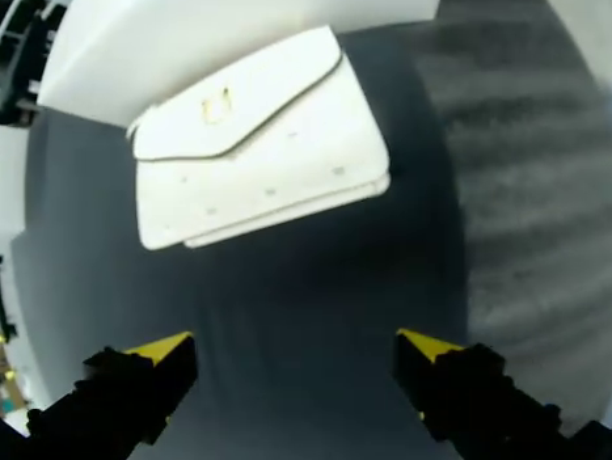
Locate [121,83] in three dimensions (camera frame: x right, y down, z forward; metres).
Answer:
(-0.184, -0.150, 0.206)

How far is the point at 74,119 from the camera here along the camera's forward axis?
1.189 ft

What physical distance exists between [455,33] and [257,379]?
38.4 cm

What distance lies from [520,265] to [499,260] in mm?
22

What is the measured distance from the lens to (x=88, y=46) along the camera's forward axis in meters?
0.14

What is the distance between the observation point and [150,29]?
155 mm

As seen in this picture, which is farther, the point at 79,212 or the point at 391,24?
the point at 79,212

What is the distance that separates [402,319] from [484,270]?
3.01 inches

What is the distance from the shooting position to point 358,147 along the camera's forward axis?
0.501 feet

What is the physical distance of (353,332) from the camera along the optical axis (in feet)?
0.72

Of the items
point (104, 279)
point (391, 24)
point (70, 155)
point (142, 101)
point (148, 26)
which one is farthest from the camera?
point (70, 155)

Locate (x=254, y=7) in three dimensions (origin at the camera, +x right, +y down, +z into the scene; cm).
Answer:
(-3.9, -18.0, 16.9)

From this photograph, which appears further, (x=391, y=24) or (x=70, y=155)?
(x=70, y=155)

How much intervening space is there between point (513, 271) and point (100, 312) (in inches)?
20.49

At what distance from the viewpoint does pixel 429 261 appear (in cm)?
19.9

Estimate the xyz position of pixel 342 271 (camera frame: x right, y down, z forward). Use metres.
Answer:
(0.030, 0.034, 0.221)

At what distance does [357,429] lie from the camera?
0.712ft

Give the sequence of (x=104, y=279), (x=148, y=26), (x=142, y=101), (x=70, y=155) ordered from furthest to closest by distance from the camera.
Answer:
(x=70, y=155)
(x=104, y=279)
(x=142, y=101)
(x=148, y=26)

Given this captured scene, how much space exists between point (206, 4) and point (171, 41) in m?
0.05

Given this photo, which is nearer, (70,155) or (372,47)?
(372,47)

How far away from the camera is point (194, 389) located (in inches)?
10.86

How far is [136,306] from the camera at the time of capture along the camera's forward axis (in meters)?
0.30

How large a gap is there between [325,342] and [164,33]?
0.30m
